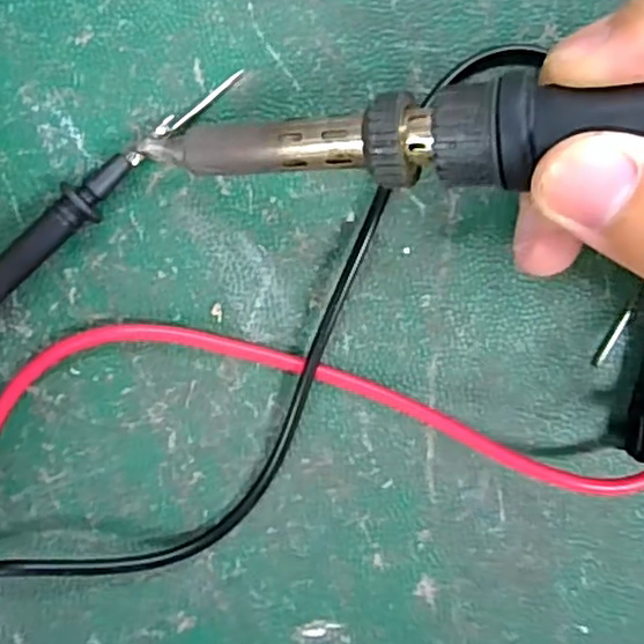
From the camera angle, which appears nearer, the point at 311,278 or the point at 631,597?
the point at 311,278

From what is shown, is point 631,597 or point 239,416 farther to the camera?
point 631,597

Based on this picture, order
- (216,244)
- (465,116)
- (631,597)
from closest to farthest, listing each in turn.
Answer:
1. (465,116)
2. (216,244)
3. (631,597)

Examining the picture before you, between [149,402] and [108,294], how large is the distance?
3.0 centimetres

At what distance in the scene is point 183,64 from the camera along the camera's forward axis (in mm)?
176

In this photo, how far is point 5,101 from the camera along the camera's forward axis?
0.17 meters

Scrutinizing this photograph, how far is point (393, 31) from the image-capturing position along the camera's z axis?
0.18 m

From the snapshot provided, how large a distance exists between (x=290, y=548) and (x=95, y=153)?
0.11 metres

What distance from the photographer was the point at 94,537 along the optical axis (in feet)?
0.65

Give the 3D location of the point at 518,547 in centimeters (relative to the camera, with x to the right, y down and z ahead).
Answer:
(5.2, 5.8, 21.0)

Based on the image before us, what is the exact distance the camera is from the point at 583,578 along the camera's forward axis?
0.21m

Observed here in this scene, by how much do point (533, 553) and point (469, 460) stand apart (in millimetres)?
31

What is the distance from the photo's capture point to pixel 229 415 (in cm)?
19.5

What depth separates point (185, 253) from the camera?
0.18 m

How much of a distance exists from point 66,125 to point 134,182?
22mm

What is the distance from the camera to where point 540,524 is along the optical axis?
0.688ft

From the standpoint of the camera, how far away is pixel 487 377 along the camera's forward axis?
20.0cm

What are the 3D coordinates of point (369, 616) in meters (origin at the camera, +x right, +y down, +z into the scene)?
(0.012, 0.076, 0.209)

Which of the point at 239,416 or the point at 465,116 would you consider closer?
the point at 465,116

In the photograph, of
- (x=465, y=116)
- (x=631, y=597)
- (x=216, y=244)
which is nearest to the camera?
(x=465, y=116)

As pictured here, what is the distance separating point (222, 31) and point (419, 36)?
0.165 ft

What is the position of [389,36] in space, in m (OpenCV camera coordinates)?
(0.017, -0.073, 0.180)

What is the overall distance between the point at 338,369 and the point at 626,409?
7.8cm
